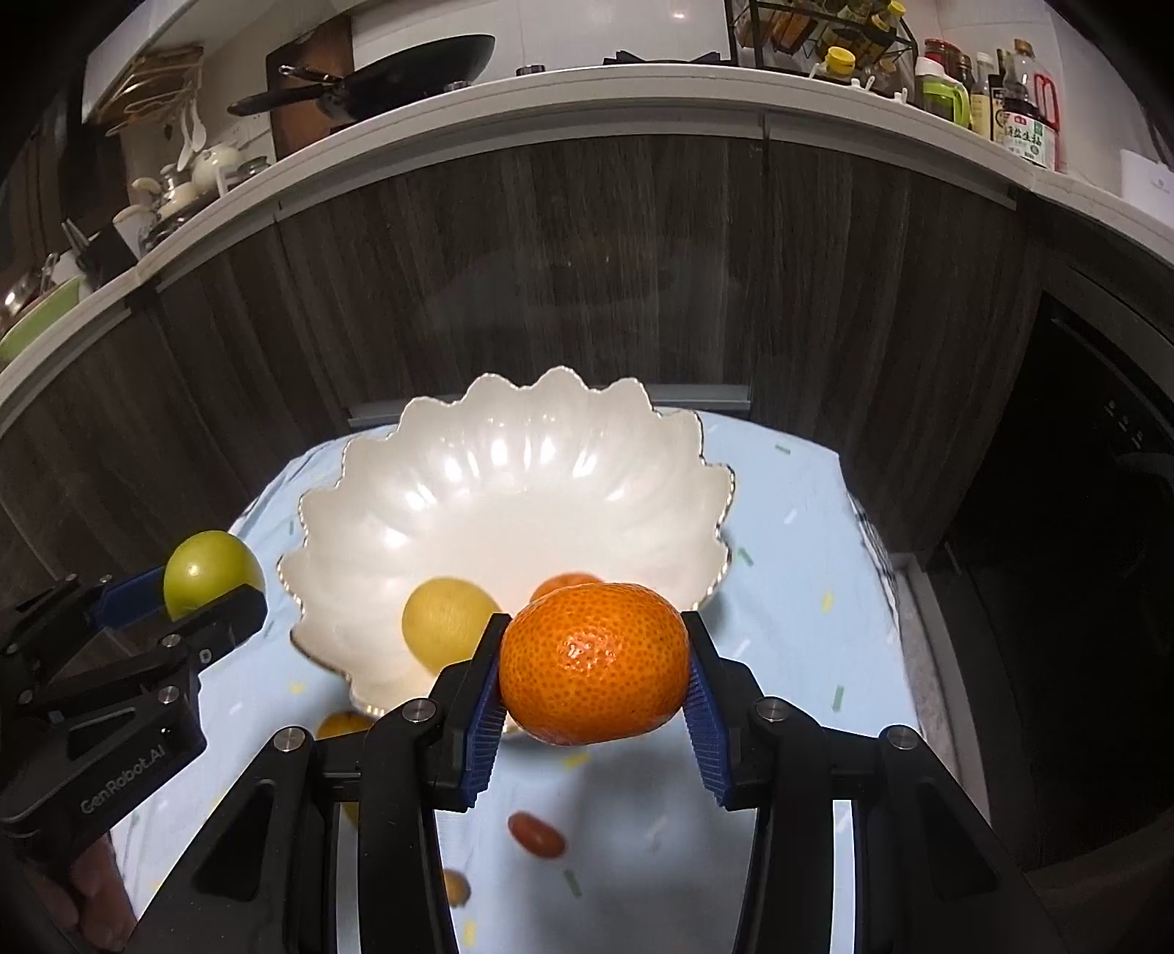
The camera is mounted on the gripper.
<question>is the mandarin over 26 mm wide</question>
<answer>yes</answer>
<question>camera to the mandarin distance pls
(in mm) Digits only.</question>
<answer>84</answer>
